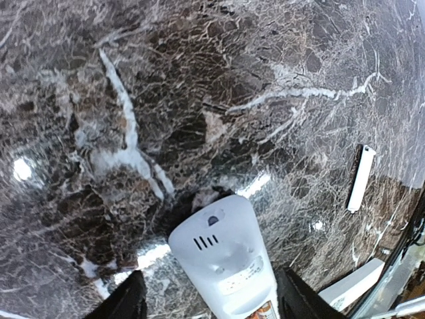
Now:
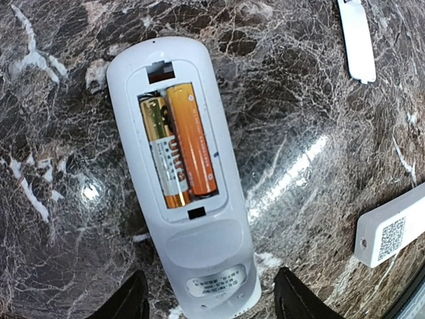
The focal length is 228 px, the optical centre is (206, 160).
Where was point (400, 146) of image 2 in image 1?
[354, 247]
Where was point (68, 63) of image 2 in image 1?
[176, 181]
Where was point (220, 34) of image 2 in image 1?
[294, 180]
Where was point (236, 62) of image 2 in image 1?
[295, 203]
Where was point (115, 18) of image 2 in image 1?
[231, 146]
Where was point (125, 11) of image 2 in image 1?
[240, 141]
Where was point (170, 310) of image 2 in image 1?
out of view
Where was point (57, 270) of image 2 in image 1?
out of view
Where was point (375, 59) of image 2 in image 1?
[363, 191]
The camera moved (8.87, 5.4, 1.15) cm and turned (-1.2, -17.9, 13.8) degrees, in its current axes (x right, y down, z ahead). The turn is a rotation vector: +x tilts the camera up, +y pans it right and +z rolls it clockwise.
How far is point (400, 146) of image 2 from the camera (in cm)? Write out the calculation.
Match in image 1: (354, 247)
Lens distortion: too large to triangulate
Depth ≈ 13.0 cm
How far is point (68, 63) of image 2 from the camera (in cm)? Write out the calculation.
Match in image 1: (176, 181)
Lens distortion: too large to triangulate
Depth ≈ 9.1 cm
